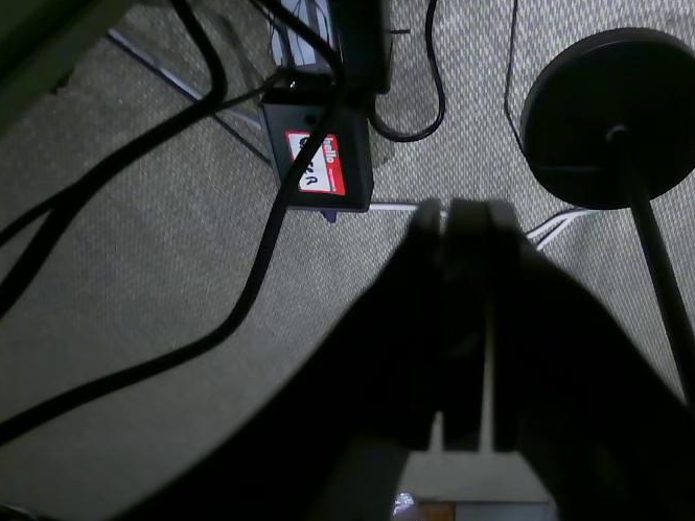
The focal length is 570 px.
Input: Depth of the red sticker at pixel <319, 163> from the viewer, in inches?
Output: It's 24.1 inches away.
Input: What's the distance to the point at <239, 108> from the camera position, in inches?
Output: It's about 26.3 inches away.
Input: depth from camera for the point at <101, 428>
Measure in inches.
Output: 50.4 inches from the camera.
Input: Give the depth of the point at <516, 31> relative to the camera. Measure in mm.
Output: 551 millimetres from the camera.
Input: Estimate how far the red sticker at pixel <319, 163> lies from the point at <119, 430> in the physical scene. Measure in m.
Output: That's roughly 0.914 metres.
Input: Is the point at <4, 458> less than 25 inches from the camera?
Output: no
